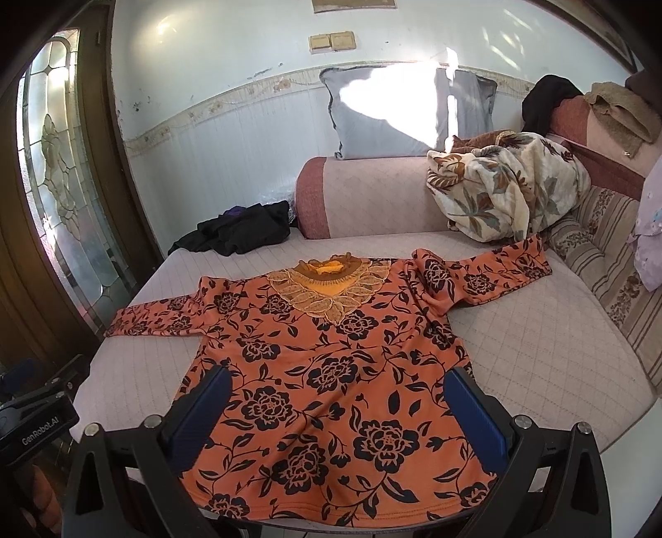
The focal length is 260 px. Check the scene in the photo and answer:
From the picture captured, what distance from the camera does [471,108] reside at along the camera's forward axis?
24.88 inches

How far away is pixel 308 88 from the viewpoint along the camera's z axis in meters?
0.731

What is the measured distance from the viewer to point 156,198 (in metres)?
1.028

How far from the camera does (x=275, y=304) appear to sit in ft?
1.629

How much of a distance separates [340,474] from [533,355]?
35.4cm

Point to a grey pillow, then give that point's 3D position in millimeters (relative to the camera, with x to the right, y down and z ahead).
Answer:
(406, 112), at (236, -583, 675)

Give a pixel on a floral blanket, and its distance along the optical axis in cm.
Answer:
(509, 195), 50.3 cm

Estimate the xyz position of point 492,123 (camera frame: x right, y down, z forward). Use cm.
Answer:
(61.6, -64.8, 69.9)

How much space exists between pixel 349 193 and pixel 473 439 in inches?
28.85

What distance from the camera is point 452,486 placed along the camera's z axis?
20.6 cm

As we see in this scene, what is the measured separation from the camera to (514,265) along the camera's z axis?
0.516 metres

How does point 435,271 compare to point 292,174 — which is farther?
point 292,174

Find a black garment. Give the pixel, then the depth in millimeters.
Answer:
(240, 232), 713 millimeters

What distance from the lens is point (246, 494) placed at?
0.214 meters

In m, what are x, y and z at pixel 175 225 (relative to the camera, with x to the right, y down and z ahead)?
(-0.829, -0.334, 1.129)

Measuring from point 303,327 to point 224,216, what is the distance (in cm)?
53.3

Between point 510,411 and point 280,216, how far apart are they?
0.746m

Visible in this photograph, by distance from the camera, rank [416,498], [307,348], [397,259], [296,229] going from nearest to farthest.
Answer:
[416,498] < [307,348] < [397,259] < [296,229]

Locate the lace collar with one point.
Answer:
[331, 286]

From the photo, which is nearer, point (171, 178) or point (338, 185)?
point (338, 185)

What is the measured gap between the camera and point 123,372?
39.6cm
